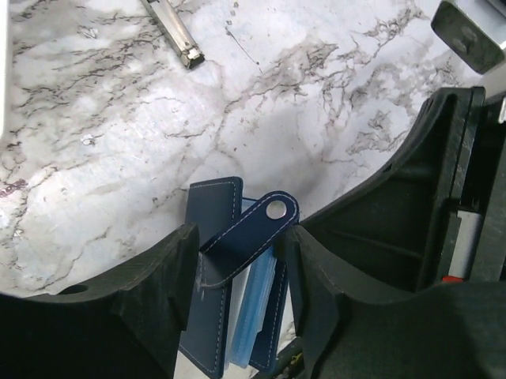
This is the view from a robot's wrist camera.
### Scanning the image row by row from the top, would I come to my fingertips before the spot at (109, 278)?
yes

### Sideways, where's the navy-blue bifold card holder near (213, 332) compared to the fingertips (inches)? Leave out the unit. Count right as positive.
-0.6

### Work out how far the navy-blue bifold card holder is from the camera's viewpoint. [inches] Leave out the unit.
6.1

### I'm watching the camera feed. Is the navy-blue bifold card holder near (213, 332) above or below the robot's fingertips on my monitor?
below

